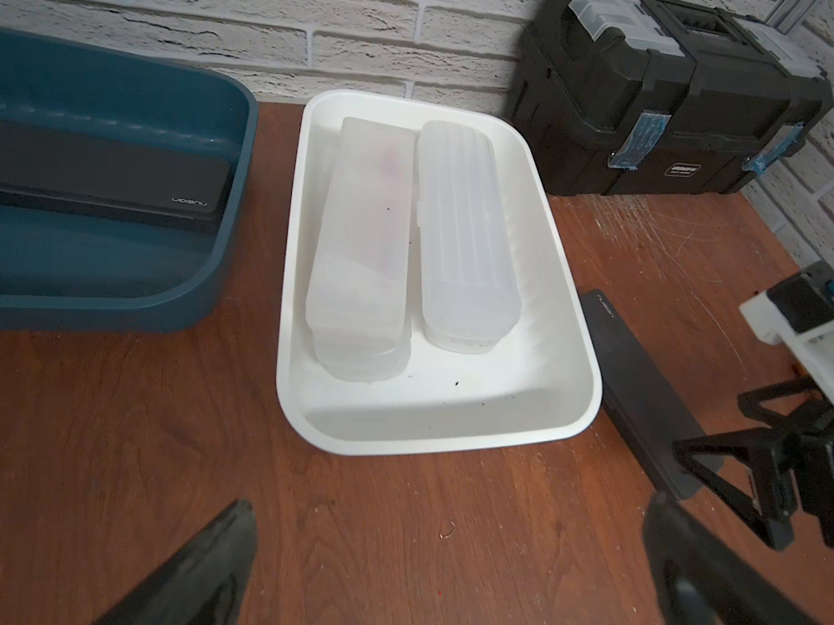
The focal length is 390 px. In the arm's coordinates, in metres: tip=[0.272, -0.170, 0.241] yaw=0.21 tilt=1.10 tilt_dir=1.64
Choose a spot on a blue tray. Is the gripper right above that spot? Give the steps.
Blue tray: pixel (241, 106)
Where the gripper would land: (366, 554)
Gap right in the image ≈ -0.168 m
Gap up in the image ≈ 0.339 m
Image right, in the arm's axes = (cos(yaw), sin(yaw)) = (cos(0.21), sin(0.21)) = (0.978, 0.208)
Image up, in the arm's axes = (-sin(yaw), cos(yaw)) = (-0.208, 0.978)
Move = gap right * image right + gap up * image up = -0.168 * (0.978, 0.208) + 0.339 * (-0.208, 0.978) = (-0.235, 0.297) m
Target = tip + move = (0.272, -0.170) + (-0.235, 0.297) = (0.037, 0.127) m
Length of the move = sqrt((-0.235)^2 + 0.297^2) = 0.379 m
Lined up (within 0.02 m)? 0.379 >= 0.02, so no
